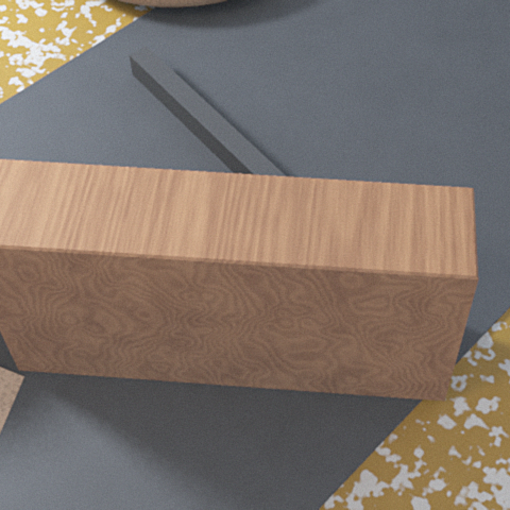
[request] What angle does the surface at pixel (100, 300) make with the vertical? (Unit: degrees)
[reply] 0 deg.
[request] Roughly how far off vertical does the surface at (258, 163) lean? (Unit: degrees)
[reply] 90 deg.
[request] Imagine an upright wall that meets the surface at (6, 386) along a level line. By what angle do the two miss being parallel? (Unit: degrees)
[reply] 62 deg.
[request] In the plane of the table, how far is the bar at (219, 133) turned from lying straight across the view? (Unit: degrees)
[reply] 53 deg.
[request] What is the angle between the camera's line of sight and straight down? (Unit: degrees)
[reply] 37 deg.
